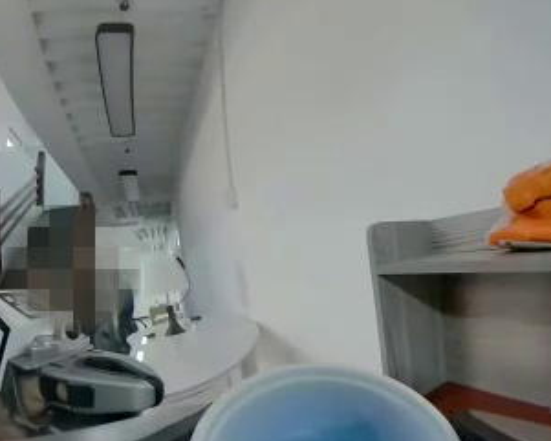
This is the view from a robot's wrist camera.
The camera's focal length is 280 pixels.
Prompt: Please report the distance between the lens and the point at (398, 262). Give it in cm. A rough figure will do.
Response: 31

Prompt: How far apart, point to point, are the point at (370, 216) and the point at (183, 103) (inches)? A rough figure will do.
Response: 103

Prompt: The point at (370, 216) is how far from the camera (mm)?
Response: 508

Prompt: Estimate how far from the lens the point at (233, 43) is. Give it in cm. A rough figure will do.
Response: 134

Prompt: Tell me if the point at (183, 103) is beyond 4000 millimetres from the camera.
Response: No

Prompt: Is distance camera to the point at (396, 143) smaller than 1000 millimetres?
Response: Yes

